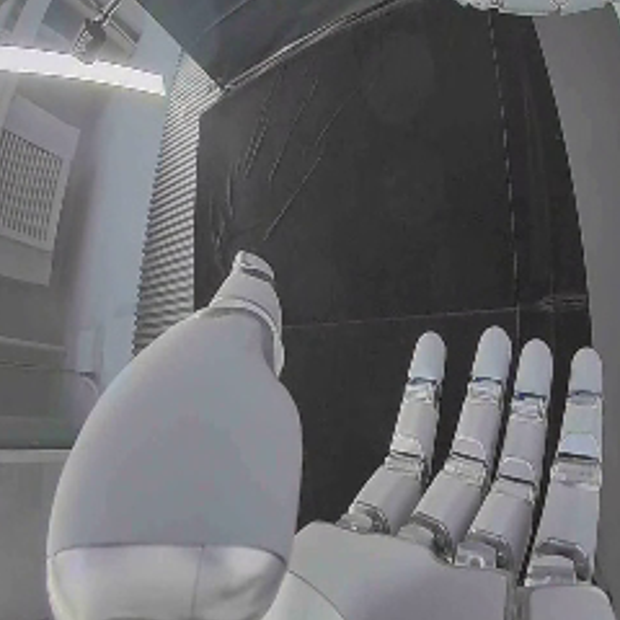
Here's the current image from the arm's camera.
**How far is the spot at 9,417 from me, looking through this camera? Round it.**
That's 165 cm.

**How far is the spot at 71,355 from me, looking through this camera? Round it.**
That's 197 cm.

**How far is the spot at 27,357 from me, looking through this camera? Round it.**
That's 181 cm.

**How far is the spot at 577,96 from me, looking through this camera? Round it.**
That's 36 cm.

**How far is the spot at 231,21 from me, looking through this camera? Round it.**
That's 118 cm.

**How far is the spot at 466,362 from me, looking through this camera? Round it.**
That's 75 cm.

